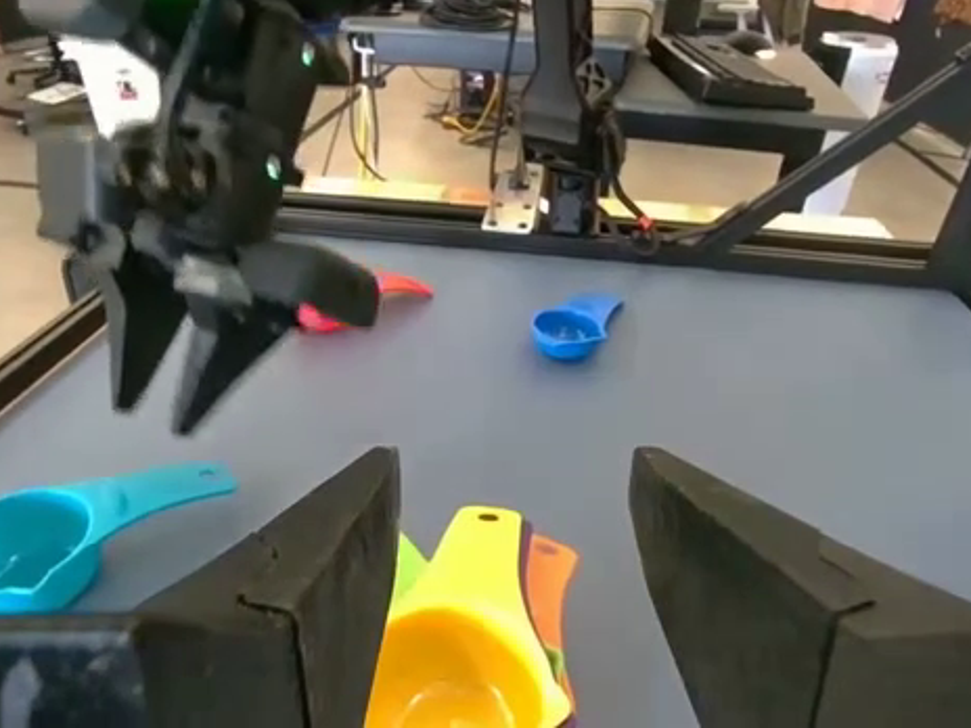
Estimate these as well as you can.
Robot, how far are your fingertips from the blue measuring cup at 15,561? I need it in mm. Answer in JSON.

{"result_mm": 312}

